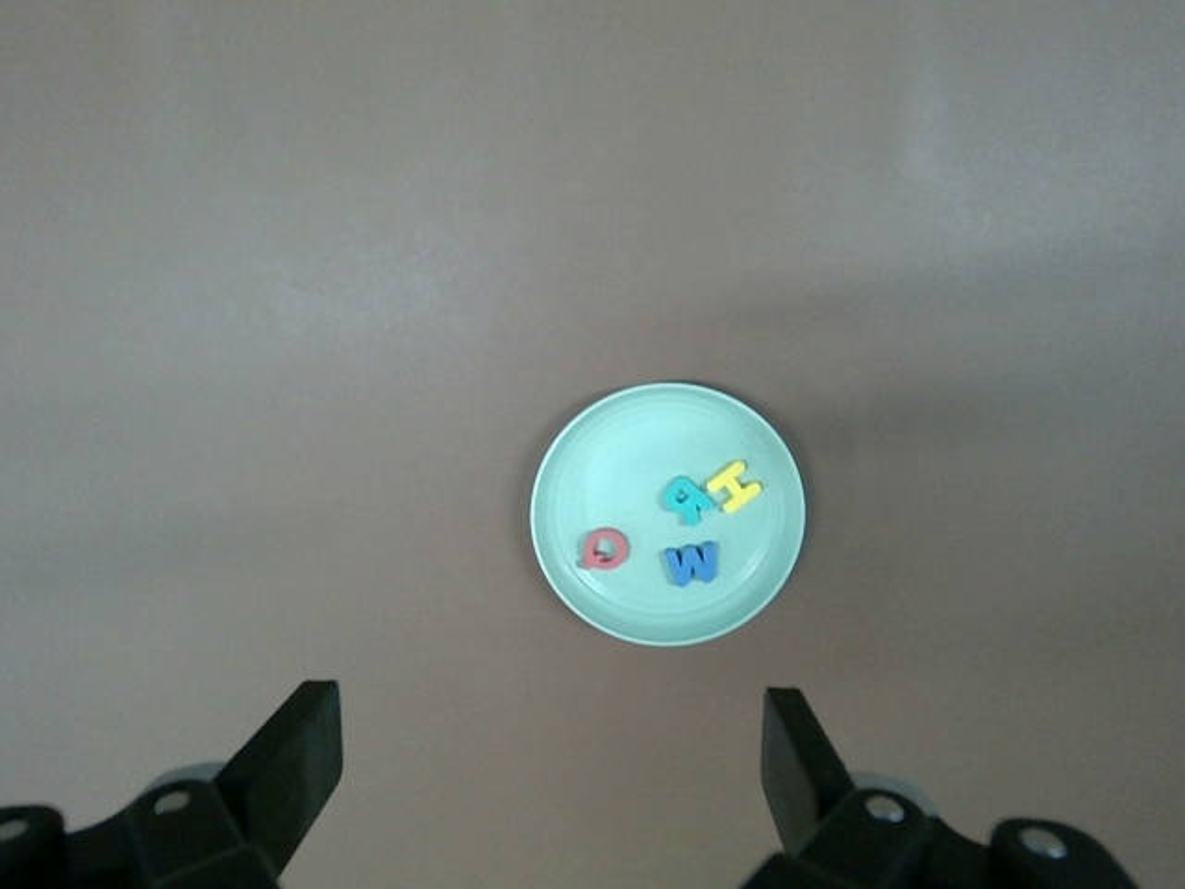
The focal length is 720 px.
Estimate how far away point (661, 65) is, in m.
0.485
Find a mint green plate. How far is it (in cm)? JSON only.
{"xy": [606, 471], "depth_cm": 53.8}
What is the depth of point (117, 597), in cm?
56.7
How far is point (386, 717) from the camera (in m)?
0.587
